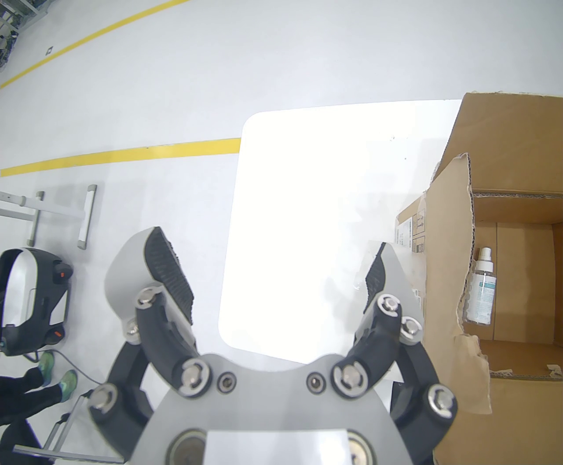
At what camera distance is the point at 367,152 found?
0.469 m

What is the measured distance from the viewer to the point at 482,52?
39.53 inches

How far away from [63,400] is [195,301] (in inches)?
46.27

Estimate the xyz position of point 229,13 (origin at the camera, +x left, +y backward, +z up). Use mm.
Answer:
(340, -1480, 1676)

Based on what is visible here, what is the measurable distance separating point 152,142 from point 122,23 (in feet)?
5.124

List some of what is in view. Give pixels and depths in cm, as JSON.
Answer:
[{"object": "metal stand", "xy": [52, 207], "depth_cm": 131.8}, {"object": "spray bottle", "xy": [481, 288], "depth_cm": 34.8}]

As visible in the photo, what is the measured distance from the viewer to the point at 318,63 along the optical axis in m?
1.230

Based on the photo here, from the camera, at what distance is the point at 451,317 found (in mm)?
183

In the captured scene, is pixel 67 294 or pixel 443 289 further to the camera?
pixel 67 294

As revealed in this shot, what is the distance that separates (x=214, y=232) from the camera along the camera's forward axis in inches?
48.23

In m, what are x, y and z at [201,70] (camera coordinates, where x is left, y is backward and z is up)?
(0.519, -1.449, 1.176)

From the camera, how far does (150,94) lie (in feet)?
5.036

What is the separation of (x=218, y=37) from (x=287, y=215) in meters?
1.767

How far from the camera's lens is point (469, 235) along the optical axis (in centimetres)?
16.4

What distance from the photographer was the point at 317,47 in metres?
1.249

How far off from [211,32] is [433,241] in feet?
6.852

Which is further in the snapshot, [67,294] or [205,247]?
[67,294]

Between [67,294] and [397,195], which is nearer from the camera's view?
[397,195]
